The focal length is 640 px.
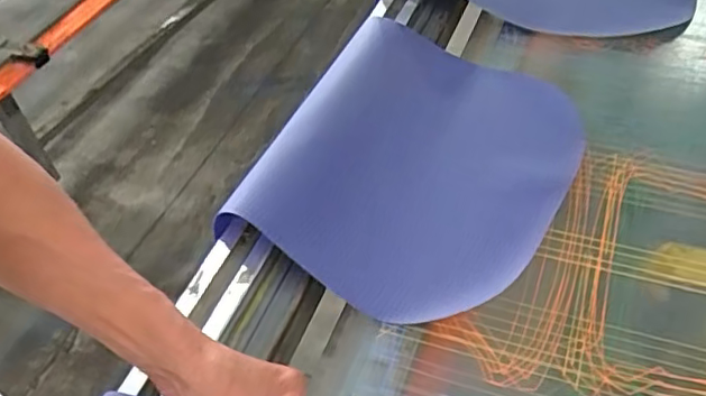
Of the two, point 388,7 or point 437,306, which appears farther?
point 388,7

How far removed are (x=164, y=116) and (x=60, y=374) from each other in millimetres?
824

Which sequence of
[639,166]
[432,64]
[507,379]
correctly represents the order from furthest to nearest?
[432,64] → [639,166] → [507,379]

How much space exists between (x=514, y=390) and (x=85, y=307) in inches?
12.25

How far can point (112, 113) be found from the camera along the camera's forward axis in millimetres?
1914

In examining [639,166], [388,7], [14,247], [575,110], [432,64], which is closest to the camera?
[14,247]

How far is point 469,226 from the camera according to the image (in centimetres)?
58.8

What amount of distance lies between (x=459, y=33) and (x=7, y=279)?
627mm

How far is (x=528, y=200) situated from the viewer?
0.606 metres

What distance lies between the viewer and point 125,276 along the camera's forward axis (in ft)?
1.392

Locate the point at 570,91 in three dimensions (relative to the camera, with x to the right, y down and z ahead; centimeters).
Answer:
(24.8, -12.1, 72.5)

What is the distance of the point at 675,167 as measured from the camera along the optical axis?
24.49 inches

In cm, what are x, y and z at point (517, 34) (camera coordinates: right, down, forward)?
(20.9, -20.6, 81.3)

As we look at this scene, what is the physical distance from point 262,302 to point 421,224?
0.535 ft

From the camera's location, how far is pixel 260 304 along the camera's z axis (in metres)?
0.544

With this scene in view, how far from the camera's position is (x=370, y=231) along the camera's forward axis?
582 millimetres

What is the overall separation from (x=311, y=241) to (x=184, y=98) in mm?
1521

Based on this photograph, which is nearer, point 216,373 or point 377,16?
point 216,373

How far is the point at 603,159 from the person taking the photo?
635mm

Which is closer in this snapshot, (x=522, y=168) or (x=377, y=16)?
(x=522, y=168)

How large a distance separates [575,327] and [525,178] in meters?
0.171

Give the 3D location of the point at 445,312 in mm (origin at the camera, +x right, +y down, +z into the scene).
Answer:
(77, 95, 523)

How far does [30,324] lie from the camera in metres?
1.398
